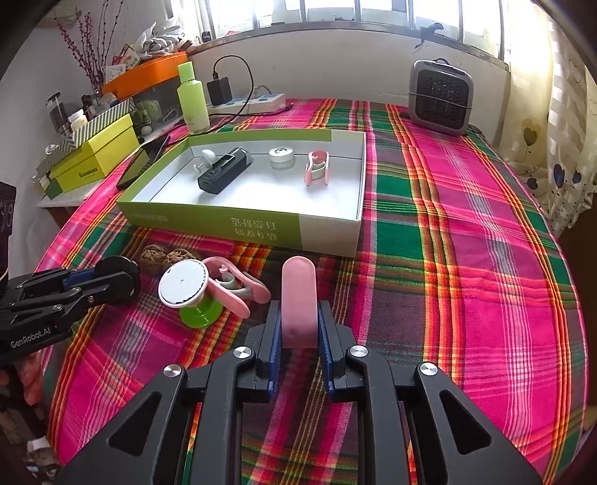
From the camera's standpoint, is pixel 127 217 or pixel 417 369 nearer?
pixel 417 369

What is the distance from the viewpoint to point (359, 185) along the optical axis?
21.2cm

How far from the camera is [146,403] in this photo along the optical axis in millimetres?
49

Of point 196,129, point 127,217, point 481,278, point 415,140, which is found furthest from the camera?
point 196,129

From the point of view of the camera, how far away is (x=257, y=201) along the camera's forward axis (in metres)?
0.21

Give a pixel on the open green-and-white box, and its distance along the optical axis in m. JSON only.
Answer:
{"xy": [242, 224], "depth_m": 0.160}

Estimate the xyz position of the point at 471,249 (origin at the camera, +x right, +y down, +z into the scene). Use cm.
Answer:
(14.6, -0.1, 15.1)

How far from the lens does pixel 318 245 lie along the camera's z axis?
0.16 meters

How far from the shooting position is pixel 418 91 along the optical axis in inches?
11.11

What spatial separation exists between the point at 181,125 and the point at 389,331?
60.8 centimetres

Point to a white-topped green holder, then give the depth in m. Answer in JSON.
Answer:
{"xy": [186, 291], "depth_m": 0.116}

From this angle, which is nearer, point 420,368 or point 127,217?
point 420,368

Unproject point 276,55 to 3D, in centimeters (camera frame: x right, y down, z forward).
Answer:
(-5.5, -53.6, 46.1)

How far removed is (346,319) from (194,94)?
44.8 cm

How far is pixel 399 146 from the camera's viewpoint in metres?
0.27

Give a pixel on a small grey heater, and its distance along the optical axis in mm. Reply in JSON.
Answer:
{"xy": [440, 97], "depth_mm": 267}

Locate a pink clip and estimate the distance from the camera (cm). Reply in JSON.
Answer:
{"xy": [238, 291], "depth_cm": 13.5}

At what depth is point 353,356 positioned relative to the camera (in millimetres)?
75

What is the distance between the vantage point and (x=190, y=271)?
0.13 meters

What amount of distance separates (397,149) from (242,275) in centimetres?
25.6

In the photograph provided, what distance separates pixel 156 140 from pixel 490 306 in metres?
0.57
